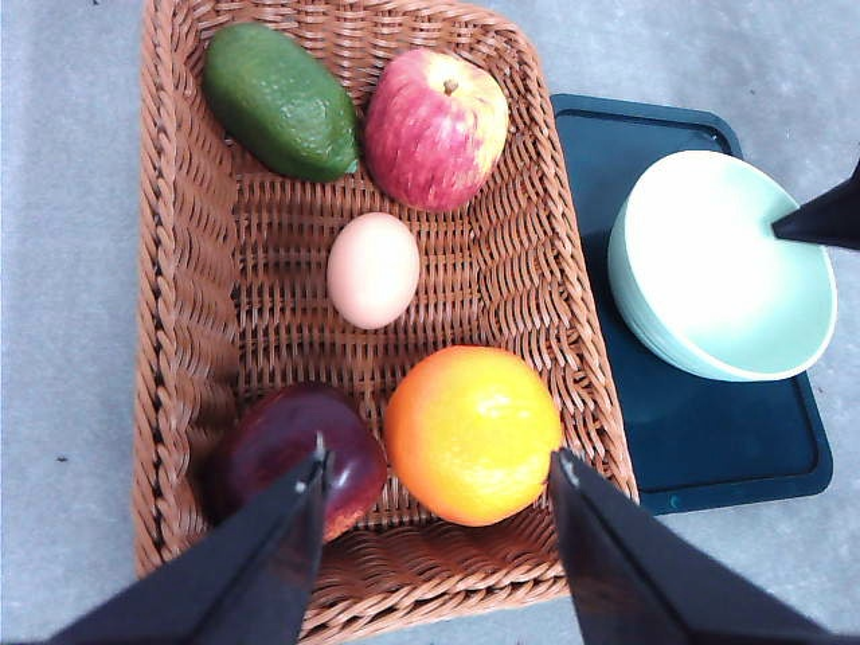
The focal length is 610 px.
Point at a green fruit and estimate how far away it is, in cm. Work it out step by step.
Position in the image: (276, 100)
Opposite edges: (245, 145), (319, 63)
Size in the image = √((319 − 245)² + (145 − 63)²) = 110 px
Physical size ≈ 5.3 cm
Depth = focal length × physical size / size in the image = 610 × 5.3 / 110 = 29.4 cm
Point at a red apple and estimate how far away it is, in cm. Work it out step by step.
Position in the image: (437, 114)
Opposite edges: (416, 207), (454, 56)
Size in the image = √((454 − 416)² + (207 − 56)²) = 156 px
Physical size ≈ 7.7 cm
Depth = focal length × physical size / size in the image = 610 × 7.7 / 156 = 30.1 cm
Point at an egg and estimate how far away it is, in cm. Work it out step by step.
Position in the image: (374, 262)
Opposite edges: (373, 212), (373, 328)
Size in the image = 328 − 212 = 116 px
Physical size ≈ 5.7 cm
Depth = focal length × physical size / size in the image = 610 × 5.7 / 116 = 30.0 cm
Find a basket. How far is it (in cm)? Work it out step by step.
Position in the image: (239, 323)
Opposite edges: (141, 288), (575, 219)
Size in the image = √((575 − 141)² + (288 − 219)²) = 439 px
Physical size ≈ 20.1 cm
Depth = focal length × physical size / size in the image = 610 × 20.1 / 439 = 27.9 cm
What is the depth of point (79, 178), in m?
0.30
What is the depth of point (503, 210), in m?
0.34
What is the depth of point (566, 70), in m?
0.43
